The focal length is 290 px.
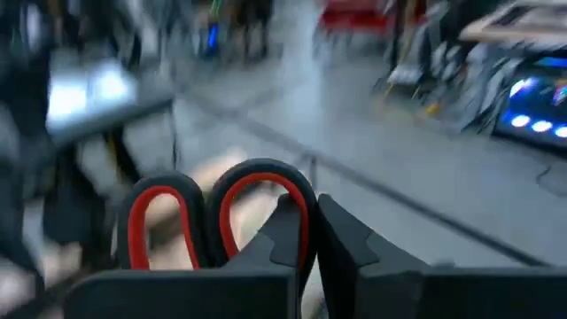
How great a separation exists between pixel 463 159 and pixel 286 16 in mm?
4481

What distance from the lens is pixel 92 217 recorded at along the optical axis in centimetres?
52.0

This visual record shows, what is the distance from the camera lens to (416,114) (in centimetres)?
265.6

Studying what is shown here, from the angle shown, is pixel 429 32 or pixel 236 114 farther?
pixel 236 114

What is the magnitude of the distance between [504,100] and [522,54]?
0.328 m

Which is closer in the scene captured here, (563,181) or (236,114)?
(563,181)

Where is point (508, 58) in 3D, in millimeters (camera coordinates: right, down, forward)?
(1670, -735, 2086)

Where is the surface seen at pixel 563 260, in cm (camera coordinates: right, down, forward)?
(134.3, 48.4, 135.7)

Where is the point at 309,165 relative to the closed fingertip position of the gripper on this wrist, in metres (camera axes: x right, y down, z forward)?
(0.208, 0.028, 2.132)

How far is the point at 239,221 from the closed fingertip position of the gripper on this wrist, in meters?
0.545

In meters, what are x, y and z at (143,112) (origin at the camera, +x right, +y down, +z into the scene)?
(-0.437, -0.147, 0.911)

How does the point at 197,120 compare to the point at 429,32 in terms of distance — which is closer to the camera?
the point at 429,32

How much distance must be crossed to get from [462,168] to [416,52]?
1478 millimetres

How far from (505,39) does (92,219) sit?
2208 mm

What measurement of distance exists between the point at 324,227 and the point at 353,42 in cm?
518.7

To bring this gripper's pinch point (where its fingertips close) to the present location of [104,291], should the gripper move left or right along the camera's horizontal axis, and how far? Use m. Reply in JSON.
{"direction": "left", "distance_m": 0.032}

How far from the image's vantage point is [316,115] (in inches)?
114.16

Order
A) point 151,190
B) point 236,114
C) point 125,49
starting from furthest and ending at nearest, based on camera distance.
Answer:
point 236,114 → point 125,49 → point 151,190

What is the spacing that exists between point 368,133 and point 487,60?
1040 millimetres

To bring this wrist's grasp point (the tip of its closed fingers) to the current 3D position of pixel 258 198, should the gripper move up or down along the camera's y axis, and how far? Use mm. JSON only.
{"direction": "down", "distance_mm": 76}

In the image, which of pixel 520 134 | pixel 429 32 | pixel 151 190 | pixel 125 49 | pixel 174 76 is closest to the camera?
pixel 151 190

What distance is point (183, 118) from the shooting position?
10.608 feet

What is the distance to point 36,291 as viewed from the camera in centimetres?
51.4

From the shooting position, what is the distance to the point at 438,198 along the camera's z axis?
1788 millimetres

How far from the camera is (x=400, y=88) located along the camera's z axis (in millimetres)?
3075

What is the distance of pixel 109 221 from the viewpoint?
546 millimetres

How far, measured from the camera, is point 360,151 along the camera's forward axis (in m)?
2.303
